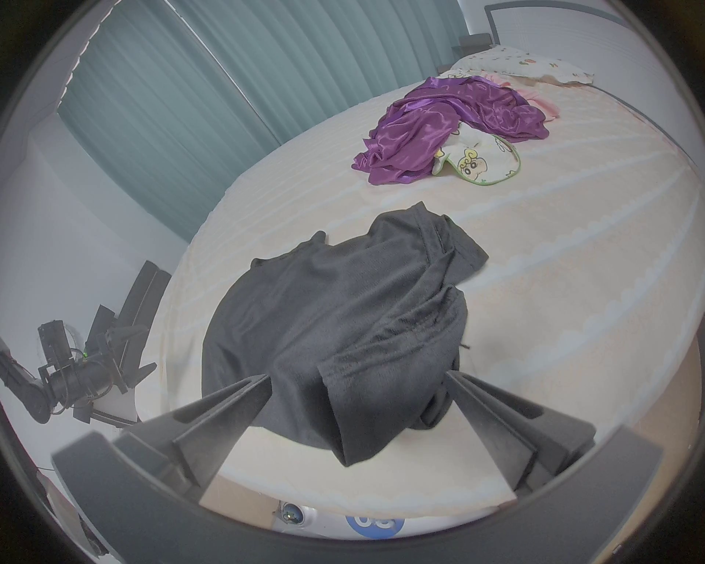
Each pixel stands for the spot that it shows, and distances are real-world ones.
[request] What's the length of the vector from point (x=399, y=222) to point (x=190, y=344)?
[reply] 417 millimeters.
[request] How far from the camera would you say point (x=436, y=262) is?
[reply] 147 millimeters.
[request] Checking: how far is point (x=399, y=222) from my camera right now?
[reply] 191 millimeters.
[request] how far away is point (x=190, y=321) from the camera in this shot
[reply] 337 millimeters.
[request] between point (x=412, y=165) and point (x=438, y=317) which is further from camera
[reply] Point (x=412, y=165).
